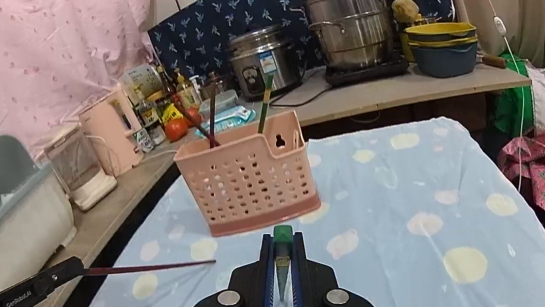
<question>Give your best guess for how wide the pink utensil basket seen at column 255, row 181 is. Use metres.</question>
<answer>Close to 0.179 metres.</answer>
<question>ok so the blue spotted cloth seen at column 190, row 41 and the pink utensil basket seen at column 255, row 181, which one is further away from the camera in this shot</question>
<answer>The blue spotted cloth, by depth.</answer>
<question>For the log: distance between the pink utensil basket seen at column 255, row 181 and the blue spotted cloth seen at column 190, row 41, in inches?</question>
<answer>Roughly 44.9 inches in a straight line.</answer>
